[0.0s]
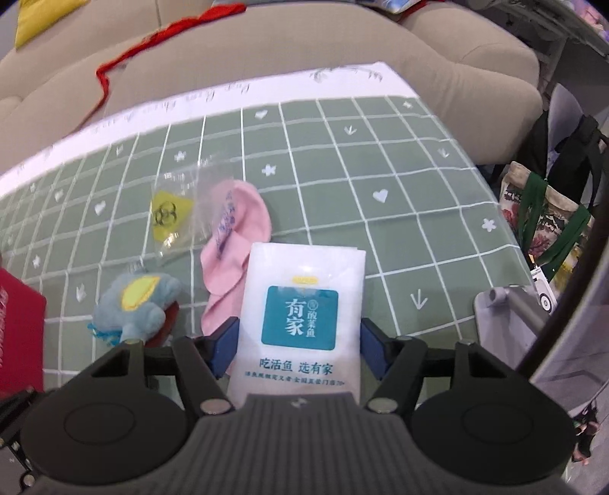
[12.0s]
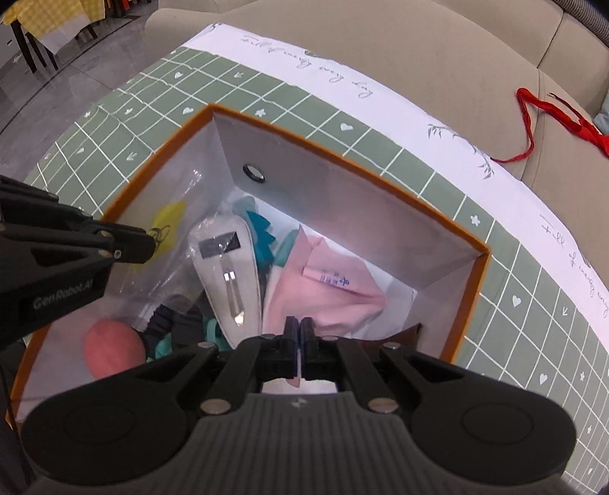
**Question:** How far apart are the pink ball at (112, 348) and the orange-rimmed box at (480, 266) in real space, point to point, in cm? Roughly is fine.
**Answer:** 24cm

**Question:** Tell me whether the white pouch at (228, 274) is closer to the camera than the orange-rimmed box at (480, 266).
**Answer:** no

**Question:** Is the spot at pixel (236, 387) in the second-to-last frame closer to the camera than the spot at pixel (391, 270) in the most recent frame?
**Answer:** yes

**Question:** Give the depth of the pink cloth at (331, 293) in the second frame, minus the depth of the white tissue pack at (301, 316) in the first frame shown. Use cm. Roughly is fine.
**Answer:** 7cm

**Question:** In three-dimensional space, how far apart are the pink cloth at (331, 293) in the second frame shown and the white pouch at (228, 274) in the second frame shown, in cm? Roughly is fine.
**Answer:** 8cm

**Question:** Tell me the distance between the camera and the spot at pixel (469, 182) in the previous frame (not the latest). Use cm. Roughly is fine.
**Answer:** 24cm

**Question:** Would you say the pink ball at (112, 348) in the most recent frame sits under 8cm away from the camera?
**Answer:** no

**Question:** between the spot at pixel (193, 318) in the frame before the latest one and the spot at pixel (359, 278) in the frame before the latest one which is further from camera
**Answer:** the spot at pixel (193, 318) in the frame before the latest one

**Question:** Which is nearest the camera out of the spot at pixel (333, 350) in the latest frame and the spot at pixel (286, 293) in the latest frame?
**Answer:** the spot at pixel (333, 350) in the latest frame

